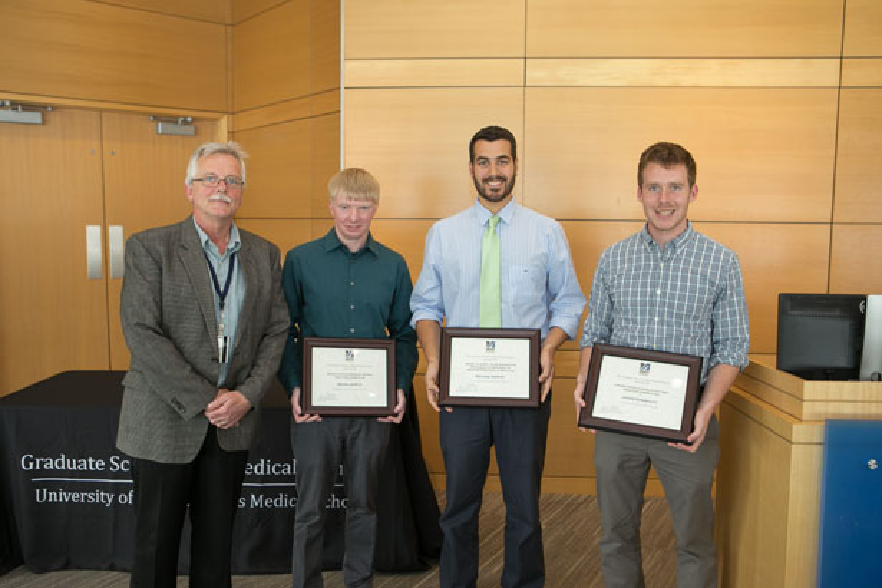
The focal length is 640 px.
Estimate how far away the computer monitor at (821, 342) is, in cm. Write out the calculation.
Edges: (776, 337), (863, 337)
Actual span ≈ 30.1 cm
Span in pixels = 863 - 776 = 87 px
Depth = focal length · actual span / span in pixels = 640 · 30.1 / 87 = 221.4 cm
